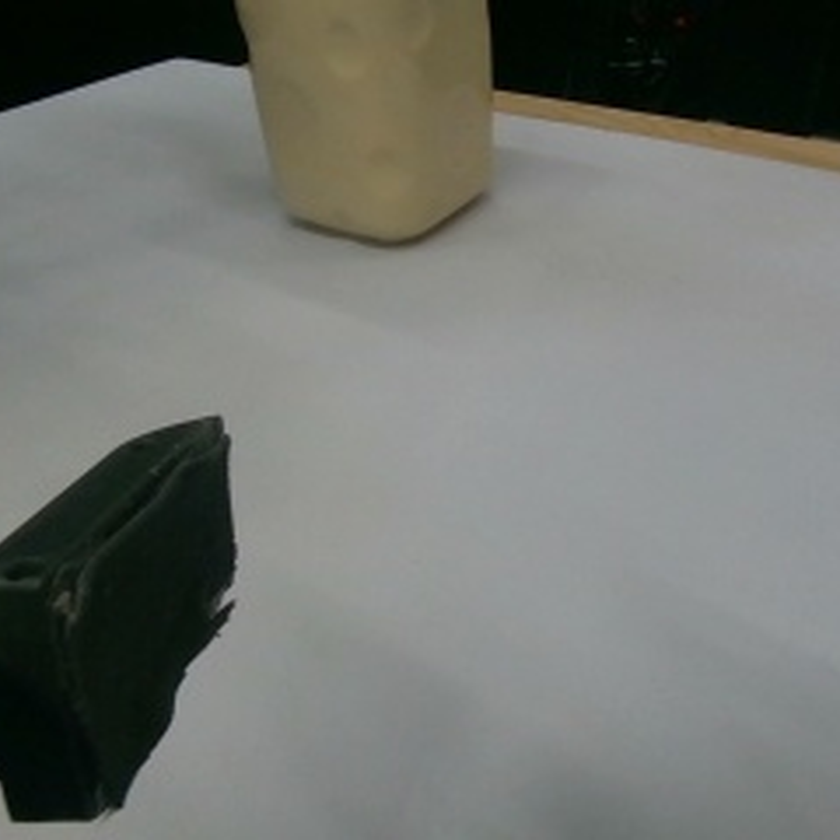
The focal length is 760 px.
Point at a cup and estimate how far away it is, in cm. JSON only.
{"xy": [376, 113], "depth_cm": 29.0}
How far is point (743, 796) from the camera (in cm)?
14.5
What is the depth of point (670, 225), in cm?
33.4
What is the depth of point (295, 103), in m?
0.305
